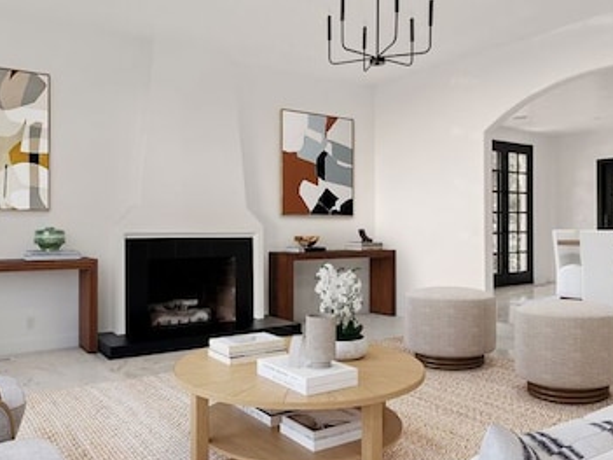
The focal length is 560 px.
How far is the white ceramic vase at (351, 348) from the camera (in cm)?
268.9
